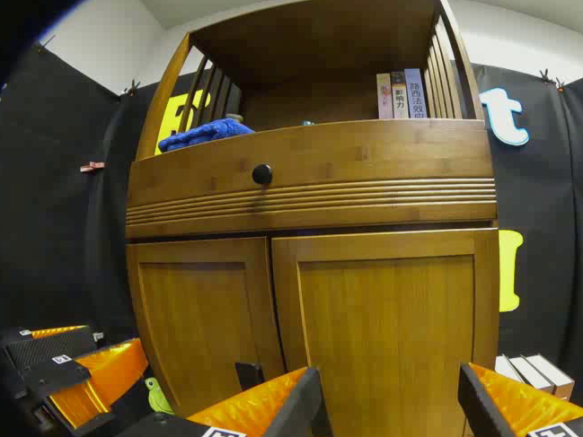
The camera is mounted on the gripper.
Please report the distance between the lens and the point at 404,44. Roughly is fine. 57 cm
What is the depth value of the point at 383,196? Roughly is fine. 32 cm
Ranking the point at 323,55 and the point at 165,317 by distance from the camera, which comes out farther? The point at 323,55
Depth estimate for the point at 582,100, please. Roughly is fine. 61 cm
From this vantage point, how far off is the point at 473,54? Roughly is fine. 86 cm
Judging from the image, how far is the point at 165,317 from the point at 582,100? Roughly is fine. 153 cm
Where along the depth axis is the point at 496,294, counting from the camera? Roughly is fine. 26 cm
